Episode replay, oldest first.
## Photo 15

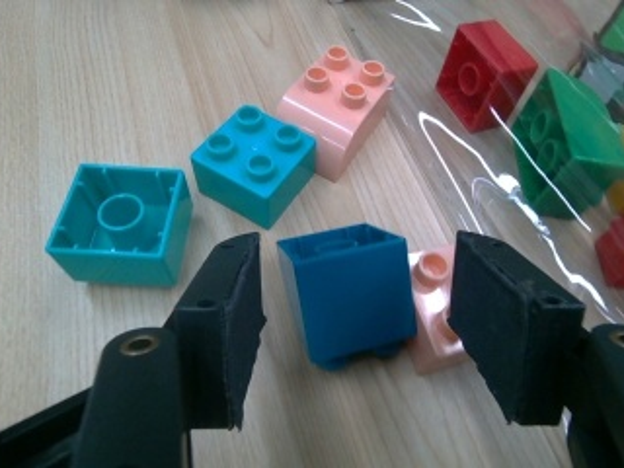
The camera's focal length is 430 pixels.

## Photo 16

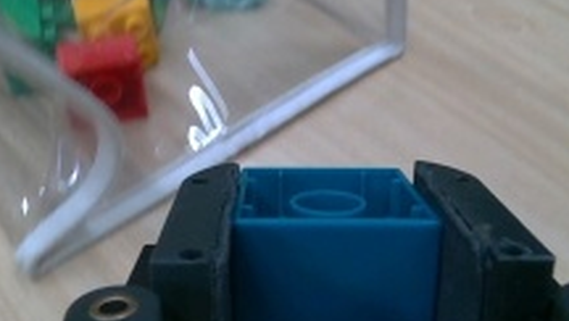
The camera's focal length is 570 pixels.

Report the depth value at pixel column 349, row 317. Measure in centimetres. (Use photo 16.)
8.6 cm
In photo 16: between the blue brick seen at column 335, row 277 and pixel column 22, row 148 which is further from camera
Pixel column 22, row 148
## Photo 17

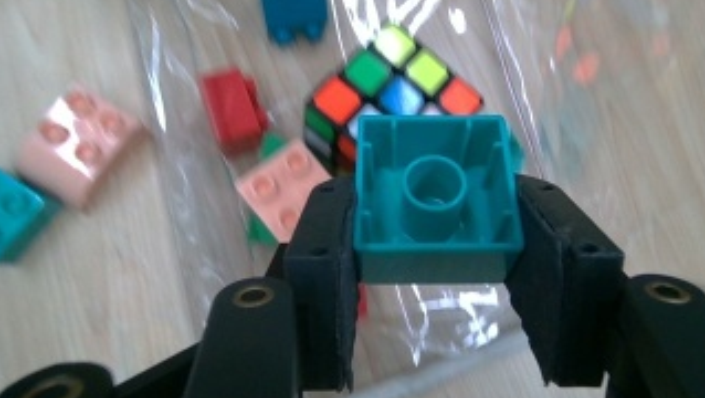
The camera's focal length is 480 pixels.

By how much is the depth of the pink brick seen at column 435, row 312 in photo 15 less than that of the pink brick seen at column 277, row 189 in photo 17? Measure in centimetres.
7.4 cm
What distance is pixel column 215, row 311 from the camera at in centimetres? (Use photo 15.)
6.7 cm
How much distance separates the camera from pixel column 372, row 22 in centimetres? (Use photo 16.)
30.7 cm
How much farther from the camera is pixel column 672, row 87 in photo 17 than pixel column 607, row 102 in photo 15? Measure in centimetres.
12.7 cm
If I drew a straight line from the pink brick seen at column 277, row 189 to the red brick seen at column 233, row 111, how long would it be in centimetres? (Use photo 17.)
4.7 cm
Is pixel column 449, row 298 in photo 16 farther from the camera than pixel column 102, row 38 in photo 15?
No
